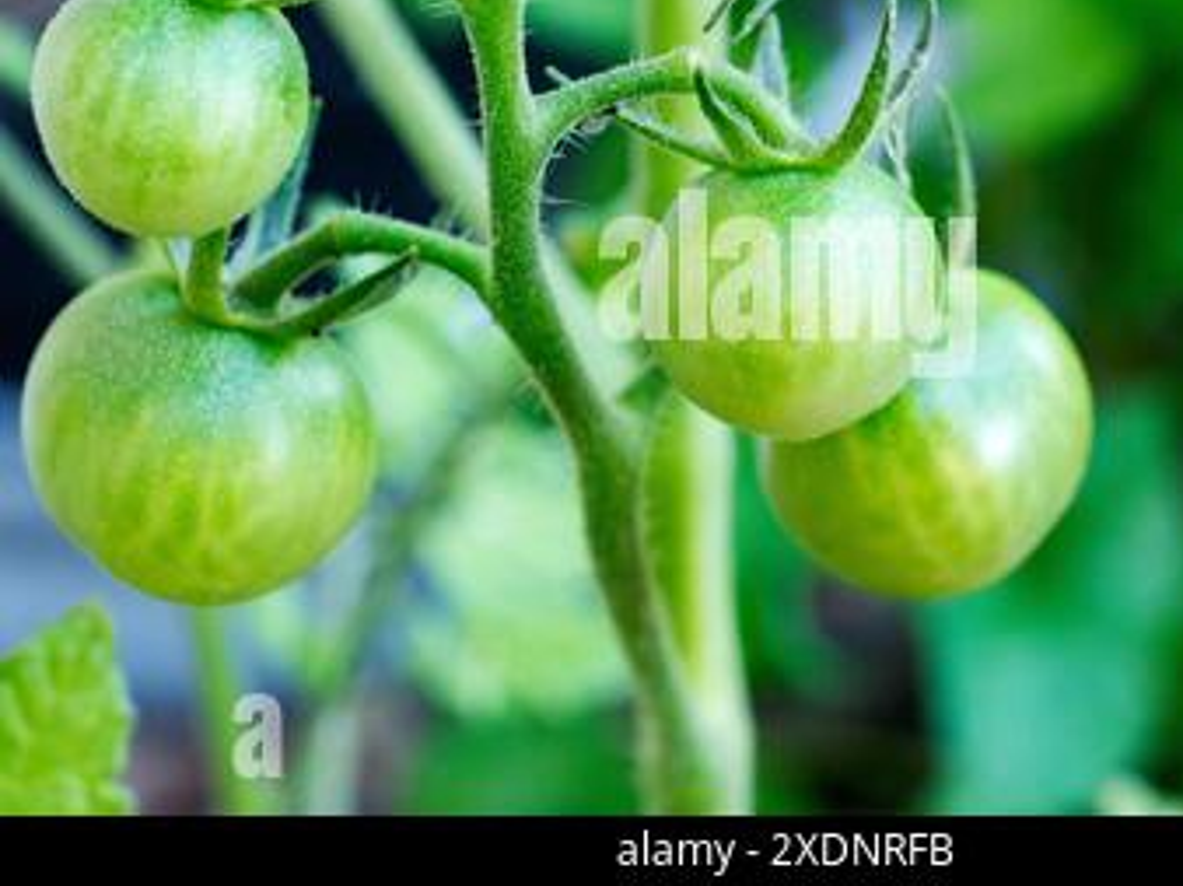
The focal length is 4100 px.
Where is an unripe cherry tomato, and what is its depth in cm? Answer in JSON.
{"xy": [194, 443], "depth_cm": 31.5}
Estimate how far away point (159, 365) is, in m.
0.316
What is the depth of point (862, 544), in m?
0.334
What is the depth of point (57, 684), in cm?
36.1
